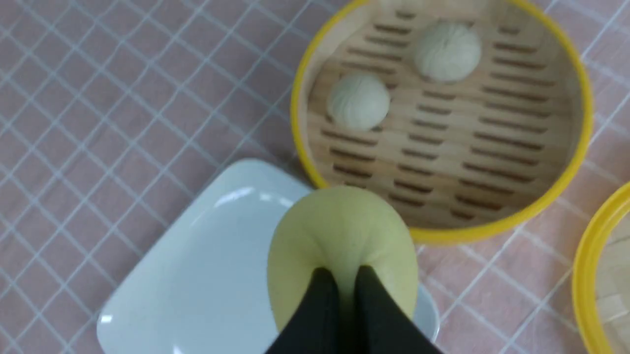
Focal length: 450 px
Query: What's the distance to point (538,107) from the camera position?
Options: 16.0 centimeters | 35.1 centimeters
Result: 35.1 centimeters
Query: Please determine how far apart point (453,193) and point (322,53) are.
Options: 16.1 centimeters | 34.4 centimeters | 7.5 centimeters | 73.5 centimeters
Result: 16.1 centimeters
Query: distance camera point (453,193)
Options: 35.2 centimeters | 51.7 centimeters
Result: 35.2 centimeters
